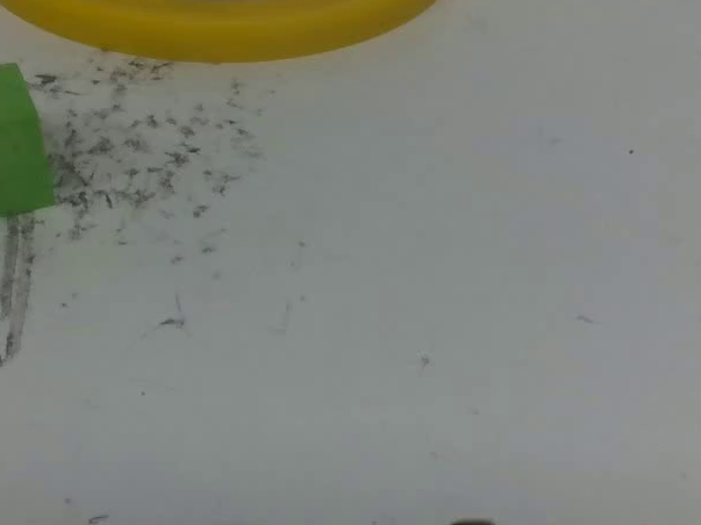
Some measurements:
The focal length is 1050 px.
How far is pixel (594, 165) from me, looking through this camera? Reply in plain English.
I'd say 320 mm.
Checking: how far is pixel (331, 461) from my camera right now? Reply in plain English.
About 238 mm.
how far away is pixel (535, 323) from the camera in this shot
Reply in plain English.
Depth: 273 mm.
